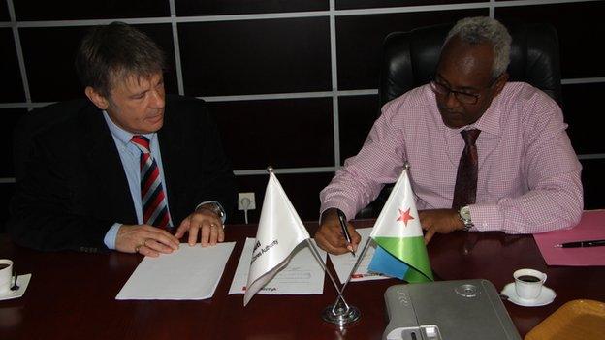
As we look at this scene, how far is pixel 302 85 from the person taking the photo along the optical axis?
10.7ft

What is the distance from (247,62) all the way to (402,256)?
6.90ft

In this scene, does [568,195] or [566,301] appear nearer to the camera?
[566,301]

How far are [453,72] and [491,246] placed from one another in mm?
544

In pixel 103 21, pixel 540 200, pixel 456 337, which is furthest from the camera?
pixel 103 21

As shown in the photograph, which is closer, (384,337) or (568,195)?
(384,337)

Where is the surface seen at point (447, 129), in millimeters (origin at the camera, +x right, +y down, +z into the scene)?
(490, -138, 2037)

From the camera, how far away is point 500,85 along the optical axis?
1900 mm

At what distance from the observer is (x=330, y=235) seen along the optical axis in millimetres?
1612

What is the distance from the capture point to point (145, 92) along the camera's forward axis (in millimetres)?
1861

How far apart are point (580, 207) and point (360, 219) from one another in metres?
0.63

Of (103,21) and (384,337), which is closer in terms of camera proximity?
(384,337)

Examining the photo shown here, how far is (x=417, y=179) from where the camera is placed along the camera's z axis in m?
2.11

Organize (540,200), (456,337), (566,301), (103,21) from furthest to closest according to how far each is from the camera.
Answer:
(103,21), (540,200), (566,301), (456,337)

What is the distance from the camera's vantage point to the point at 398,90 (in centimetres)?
216

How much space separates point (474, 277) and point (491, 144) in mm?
714

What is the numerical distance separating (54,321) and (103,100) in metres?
0.79

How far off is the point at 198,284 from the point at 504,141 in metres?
1.13

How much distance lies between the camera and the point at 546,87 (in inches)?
82.3

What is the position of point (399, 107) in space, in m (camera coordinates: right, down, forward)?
(0.34, -0.22, 2.10)

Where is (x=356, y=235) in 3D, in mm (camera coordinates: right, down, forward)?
(147, 180, 1642)

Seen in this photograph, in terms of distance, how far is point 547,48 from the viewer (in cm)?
204

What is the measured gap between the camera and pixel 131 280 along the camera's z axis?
4.95ft
